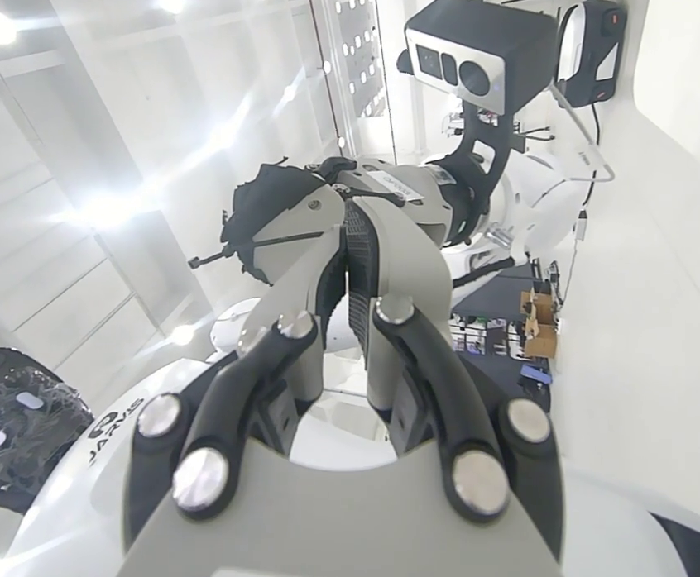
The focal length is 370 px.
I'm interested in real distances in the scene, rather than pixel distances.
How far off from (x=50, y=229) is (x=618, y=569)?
403.1 cm

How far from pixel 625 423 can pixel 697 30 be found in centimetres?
256.3

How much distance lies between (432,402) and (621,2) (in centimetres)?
343.6

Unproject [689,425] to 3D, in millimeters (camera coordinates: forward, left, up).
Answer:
(1687, -1413, -539)

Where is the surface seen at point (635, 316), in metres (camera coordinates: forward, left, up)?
(2.237, -1.665, -0.131)

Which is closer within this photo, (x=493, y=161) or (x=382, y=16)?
(x=493, y=161)

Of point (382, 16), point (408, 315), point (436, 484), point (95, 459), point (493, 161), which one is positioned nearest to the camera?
point (436, 484)

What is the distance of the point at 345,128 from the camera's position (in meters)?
6.904

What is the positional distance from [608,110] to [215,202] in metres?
4.415

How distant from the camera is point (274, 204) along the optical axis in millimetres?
205

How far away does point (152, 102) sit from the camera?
363.9 cm

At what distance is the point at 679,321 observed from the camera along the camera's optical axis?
1747mm

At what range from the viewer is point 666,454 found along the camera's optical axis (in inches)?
73.78

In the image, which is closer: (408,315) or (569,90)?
(408,315)

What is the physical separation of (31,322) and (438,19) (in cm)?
406.5

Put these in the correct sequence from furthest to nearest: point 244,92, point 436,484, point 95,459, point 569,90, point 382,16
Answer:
point 382,16
point 244,92
point 569,90
point 95,459
point 436,484

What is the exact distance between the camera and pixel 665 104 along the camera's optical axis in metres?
0.431

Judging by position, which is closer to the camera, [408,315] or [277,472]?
[277,472]

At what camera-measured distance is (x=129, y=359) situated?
418.8cm

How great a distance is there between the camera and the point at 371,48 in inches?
246.34

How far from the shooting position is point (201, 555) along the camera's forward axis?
0.205 ft

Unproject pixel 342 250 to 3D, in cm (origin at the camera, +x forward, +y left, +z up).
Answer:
(12.7, 0.3, 1.5)

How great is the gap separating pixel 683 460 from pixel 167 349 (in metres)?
4.637
